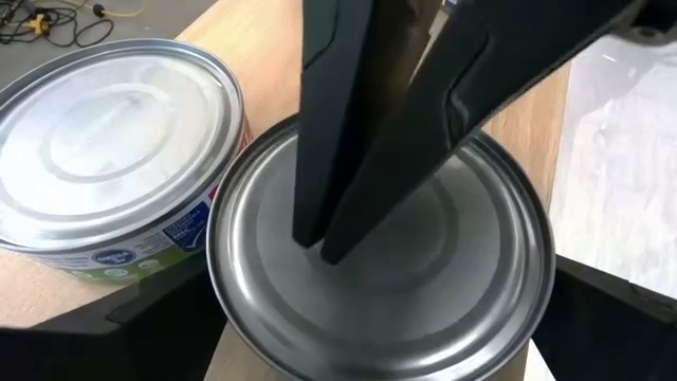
Measured left/right from the fingertips, the grey-topped tin near [424, 286] sits 0.3 in to the right.
